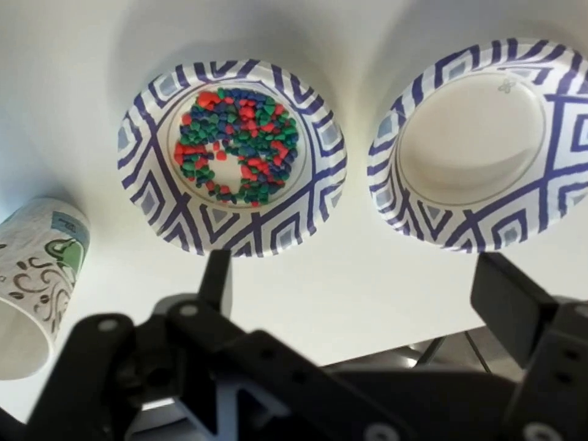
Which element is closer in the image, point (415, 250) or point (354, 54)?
point (354, 54)

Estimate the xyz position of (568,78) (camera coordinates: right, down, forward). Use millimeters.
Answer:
(160, -84, 275)

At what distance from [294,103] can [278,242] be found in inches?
4.03

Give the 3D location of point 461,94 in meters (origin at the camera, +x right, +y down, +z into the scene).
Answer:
(0.110, -0.083, 0.303)

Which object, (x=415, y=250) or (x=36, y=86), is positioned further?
(x=415, y=250)

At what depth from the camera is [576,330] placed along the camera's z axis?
4.16 inches

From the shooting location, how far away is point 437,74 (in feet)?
0.863

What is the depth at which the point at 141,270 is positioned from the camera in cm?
38.7

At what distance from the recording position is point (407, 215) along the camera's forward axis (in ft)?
1.052

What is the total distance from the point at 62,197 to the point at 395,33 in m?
0.267

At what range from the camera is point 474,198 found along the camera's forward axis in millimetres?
345

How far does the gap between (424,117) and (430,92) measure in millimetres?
43

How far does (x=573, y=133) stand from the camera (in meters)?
0.301

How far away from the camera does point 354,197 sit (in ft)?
1.144

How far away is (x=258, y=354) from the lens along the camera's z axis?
90 mm

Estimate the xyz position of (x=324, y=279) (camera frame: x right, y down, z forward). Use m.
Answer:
(0.027, 0.052, 0.397)

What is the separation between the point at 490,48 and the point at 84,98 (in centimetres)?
25.4

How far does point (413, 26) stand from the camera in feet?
0.916

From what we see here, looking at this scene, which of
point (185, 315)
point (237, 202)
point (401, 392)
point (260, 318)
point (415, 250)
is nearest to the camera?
point (401, 392)

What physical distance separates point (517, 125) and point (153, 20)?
0.821ft

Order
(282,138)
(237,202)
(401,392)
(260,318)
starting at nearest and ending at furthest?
1. (401,392)
2. (282,138)
3. (237,202)
4. (260,318)

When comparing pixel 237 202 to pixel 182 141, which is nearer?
pixel 182 141

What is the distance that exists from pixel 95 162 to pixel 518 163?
307 mm
